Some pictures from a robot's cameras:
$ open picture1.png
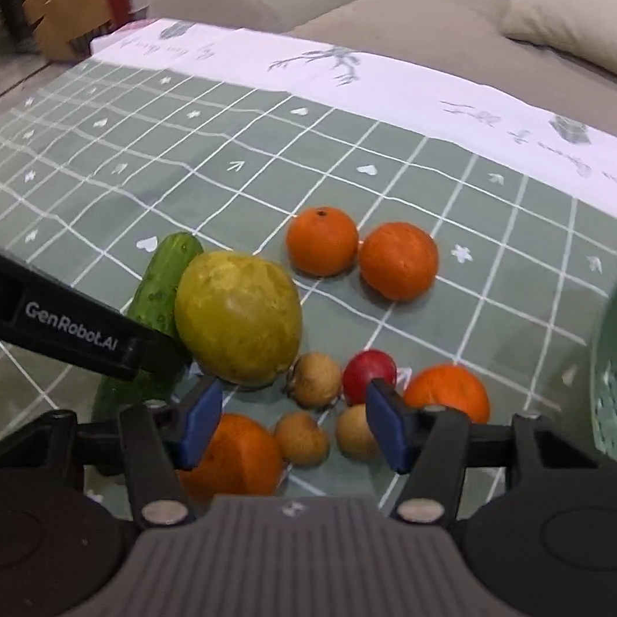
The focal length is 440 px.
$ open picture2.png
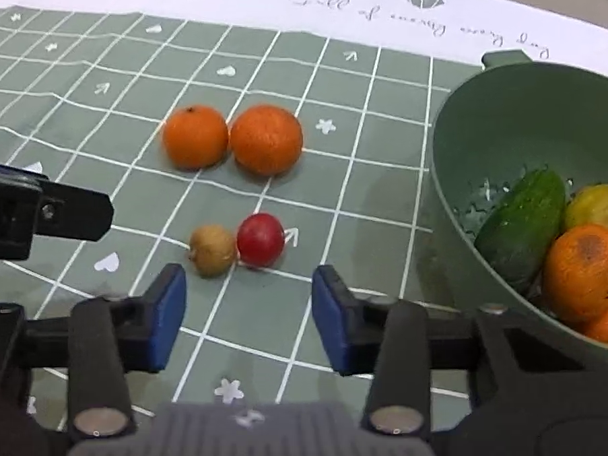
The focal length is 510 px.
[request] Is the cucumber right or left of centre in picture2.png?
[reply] right
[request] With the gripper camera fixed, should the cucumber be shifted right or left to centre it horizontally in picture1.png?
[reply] right
